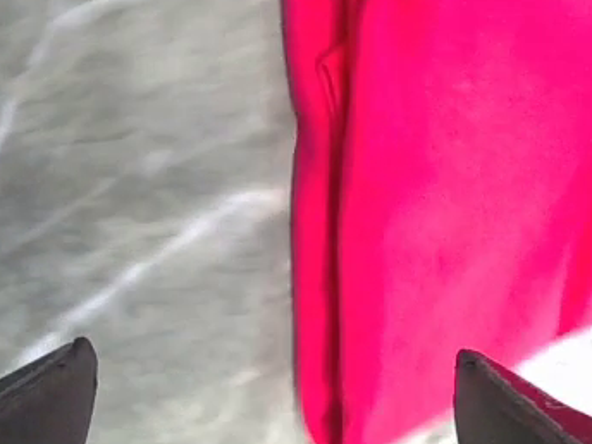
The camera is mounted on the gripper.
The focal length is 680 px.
<question>Along the approach axis only, how far from the fingertips to the red cloth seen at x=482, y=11? No need to be exact.</question>
<answer>131 millimetres.</answer>
<question>Left or right of the claw is the red cloth?</question>
<answer>Right.</answer>
